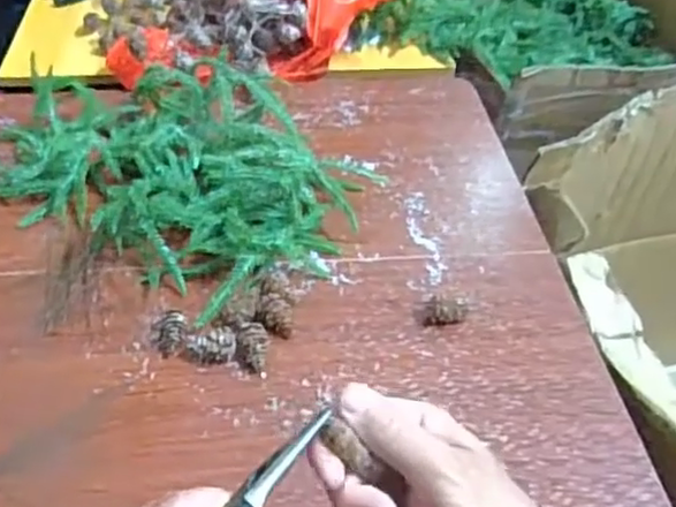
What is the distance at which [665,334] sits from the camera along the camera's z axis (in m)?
1.19

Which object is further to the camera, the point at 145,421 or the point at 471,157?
the point at 471,157

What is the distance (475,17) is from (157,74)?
442 mm

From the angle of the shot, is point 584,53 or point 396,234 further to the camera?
point 584,53

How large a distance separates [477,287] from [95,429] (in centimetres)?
32.7

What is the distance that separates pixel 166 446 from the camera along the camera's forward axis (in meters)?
0.51

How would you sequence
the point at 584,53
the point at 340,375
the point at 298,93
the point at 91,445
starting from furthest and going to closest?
1. the point at 584,53
2. the point at 298,93
3. the point at 340,375
4. the point at 91,445

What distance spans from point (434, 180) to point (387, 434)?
0.41 metres

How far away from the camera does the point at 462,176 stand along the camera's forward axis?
722 mm

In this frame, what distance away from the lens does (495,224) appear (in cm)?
67.4

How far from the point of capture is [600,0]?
1.37 meters

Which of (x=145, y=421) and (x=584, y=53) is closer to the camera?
(x=145, y=421)

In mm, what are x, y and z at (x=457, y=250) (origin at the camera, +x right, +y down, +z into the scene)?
(103, -4, 653)

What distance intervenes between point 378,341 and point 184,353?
0.15 m

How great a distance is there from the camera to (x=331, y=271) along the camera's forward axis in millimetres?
628

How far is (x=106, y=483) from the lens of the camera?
1.599 feet

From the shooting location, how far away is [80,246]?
0.62m

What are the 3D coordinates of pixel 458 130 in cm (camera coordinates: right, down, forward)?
(12.5, -13.0, 77.5)

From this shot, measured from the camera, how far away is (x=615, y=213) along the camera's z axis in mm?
985

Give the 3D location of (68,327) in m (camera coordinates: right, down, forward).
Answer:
(-0.217, 0.060, 0.565)

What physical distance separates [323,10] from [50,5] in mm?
432

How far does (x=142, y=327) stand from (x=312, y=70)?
0.44 m

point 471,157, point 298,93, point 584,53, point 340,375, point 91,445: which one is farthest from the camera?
point 584,53
